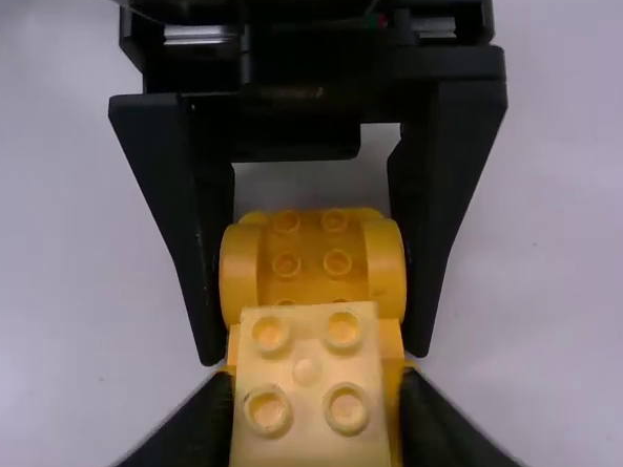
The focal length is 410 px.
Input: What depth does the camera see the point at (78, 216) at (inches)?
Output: 6.8
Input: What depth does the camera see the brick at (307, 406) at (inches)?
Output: 3.3
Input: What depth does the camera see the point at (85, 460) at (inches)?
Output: 4.8
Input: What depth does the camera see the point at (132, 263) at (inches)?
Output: 6.3
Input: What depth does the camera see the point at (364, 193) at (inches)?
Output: 6.8
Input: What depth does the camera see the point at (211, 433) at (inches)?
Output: 3.1
